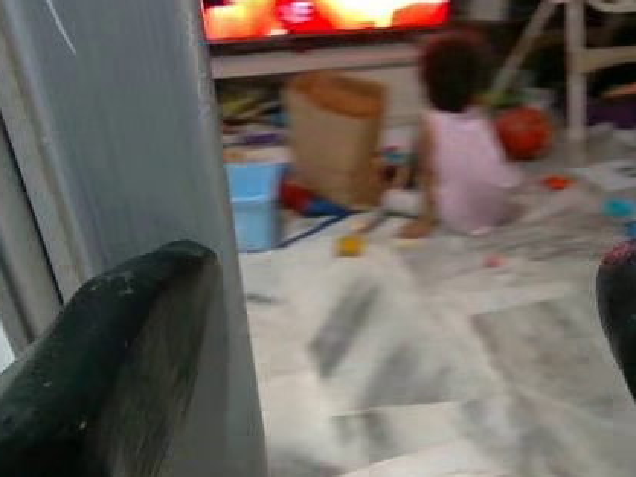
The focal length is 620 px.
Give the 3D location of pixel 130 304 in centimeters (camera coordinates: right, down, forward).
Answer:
(-2.2, 0.8, 7.5)

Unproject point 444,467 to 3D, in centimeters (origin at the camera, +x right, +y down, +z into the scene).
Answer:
(21.1, 38.2, 102.3)

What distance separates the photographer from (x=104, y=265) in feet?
0.32

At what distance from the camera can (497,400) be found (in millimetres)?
1142

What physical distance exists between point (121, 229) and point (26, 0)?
0.109 feet

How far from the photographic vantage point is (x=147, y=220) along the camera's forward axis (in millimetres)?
101

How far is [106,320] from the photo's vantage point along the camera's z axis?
72mm

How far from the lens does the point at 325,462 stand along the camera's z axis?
1.05 m

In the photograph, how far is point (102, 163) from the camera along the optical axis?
9.3cm

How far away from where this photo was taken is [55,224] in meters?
0.09

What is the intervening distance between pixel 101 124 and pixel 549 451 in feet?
3.61

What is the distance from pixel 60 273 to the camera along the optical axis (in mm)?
100

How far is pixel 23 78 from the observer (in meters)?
0.09

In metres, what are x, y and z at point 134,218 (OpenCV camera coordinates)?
(-0.028, -0.003, 0.099)
